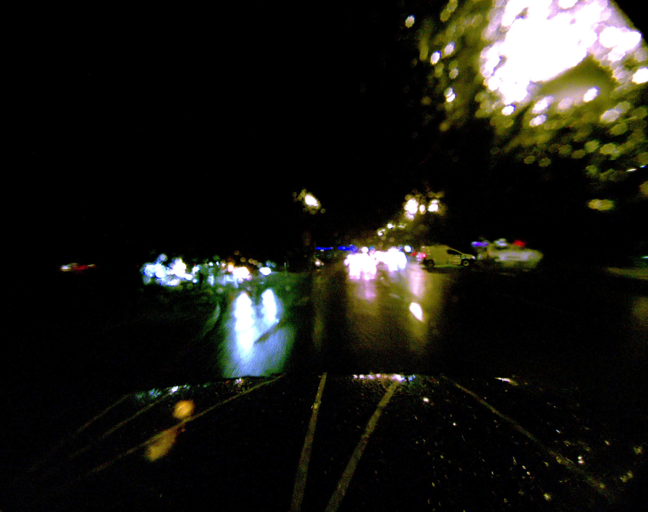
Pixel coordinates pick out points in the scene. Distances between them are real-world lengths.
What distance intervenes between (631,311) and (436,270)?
569 inches

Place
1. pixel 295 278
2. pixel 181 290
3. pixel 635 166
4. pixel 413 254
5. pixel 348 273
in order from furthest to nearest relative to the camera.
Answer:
1. pixel 413 254
2. pixel 348 273
3. pixel 295 278
4. pixel 181 290
5. pixel 635 166

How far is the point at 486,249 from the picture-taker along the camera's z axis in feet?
71.0

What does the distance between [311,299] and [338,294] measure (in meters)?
1.23

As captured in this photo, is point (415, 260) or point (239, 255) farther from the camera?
point (239, 255)

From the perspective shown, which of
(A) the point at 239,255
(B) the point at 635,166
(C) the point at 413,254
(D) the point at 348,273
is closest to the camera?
(B) the point at 635,166

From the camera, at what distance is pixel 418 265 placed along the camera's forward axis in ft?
64.8

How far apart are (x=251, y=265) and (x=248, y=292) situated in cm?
337

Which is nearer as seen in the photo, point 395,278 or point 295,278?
point 395,278

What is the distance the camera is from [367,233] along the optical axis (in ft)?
148

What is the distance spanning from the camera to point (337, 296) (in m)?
9.13

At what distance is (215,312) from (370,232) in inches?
1595

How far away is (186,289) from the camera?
13.1m

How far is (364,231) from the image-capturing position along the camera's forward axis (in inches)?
1768

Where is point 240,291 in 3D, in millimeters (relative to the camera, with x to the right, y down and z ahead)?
(-4521, 1785, 12195)

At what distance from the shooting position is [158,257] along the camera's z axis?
76.7m

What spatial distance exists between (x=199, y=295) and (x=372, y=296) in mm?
6899

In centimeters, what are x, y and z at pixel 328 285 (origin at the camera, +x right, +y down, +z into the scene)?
(15, 145, 1246)

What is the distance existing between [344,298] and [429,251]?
1400cm

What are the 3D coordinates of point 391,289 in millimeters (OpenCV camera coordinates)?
(2888, 1341, 9876)

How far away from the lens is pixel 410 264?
786 inches

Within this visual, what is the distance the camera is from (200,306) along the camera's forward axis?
7.28 m

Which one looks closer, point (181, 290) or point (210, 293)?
point (210, 293)
